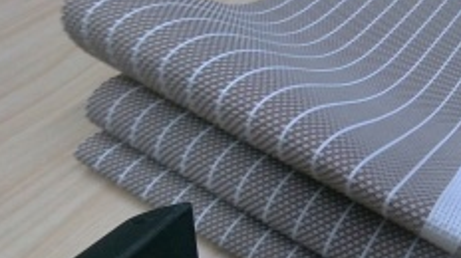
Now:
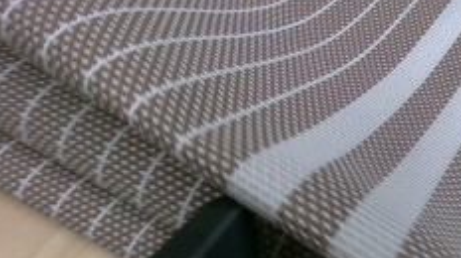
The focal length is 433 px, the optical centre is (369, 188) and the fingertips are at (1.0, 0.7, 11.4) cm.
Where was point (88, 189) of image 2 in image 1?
[249, 224]
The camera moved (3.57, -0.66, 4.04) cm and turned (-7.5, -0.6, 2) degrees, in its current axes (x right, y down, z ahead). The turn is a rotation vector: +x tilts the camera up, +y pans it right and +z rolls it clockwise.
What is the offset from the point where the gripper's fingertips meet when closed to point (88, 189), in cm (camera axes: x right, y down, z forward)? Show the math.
Match in image 1: (249, 224)
Lens distortion: small
Corrected for the turn = (249, 224) rotated by (7.5, 0.6, -2) degrees = (255, 171)
Parallax in x = 255 - 88 = 167 px
Pixels from centre = 255 - 369 = -114 px
Depth = (focal length * move right - pixels from centre * move ahead) / parallax = (433 * 3.57 - (-114) * 4.04) / 167 = (1545.81 - (-460.56)) / 167 = 2006.37 / 167 = 12.0 cm
Right of the camera = (x - centre x) * depth / focal length = (88 - 369) * 12.0 / 433 = -7.8 cm
Down from the camera = (y - centre y) * depth / focal length = (189 - 188) * 12.0 / 433 = 0.0 cm
Offset = (right, down, depth) - fingertips = (-7.8, 0.0, 12.0) - (1.0, 0.7, 11.4) = (-8.8, -0.7, 0.6) cm
Between the fingers? no
